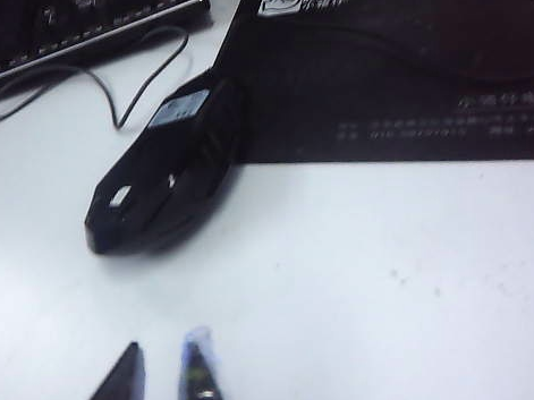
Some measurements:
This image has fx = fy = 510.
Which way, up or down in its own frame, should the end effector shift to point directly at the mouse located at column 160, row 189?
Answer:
Down
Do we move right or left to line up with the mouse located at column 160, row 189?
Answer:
Left
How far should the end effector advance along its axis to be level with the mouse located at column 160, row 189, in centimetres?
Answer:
12.4cm
